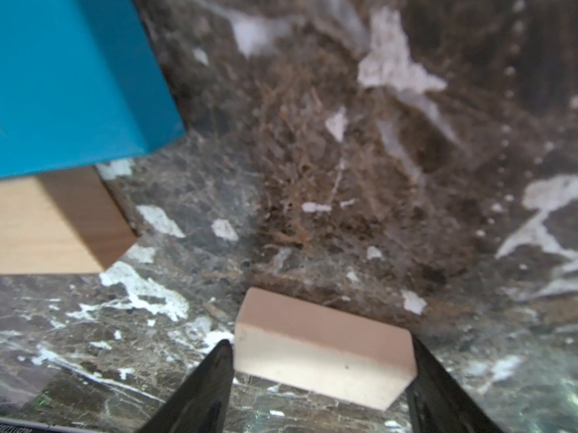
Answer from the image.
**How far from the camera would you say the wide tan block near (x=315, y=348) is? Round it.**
It's roughly 3 inches from the lens.

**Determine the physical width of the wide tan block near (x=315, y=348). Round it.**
Best guess: 1 inch.

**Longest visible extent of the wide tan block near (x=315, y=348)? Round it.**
That's around 2 inches.

